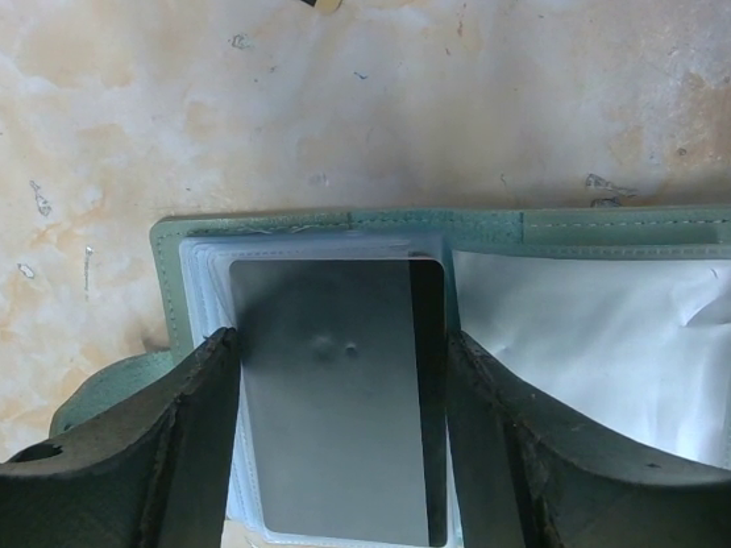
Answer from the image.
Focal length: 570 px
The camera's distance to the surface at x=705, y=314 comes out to 0.136 metres.
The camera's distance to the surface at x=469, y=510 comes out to 0.119 metres.
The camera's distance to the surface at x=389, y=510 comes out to 0.161 metres.
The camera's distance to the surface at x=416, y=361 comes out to 0.146 metres.
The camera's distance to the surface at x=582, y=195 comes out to 0.136 metres.
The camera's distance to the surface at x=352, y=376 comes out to 0.149 metres.
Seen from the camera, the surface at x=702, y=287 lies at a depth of 0.134 metres.
